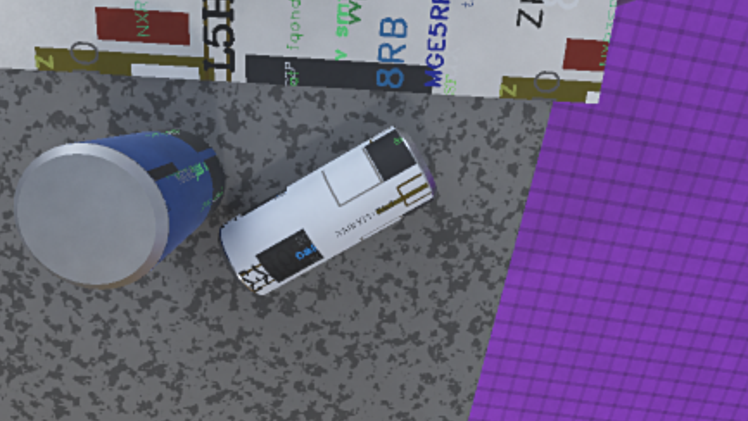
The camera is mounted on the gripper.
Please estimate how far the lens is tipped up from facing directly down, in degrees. ~13°.
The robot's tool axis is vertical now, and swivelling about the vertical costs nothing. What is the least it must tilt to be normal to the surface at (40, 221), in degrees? ~0°.
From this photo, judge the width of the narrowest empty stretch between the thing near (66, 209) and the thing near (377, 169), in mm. ~10 mm.
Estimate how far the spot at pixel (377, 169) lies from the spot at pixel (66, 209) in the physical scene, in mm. ~156 mm.
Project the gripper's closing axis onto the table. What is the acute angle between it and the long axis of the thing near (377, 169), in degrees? ~30°.
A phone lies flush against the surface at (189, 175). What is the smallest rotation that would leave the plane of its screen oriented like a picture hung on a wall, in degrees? ~0°.
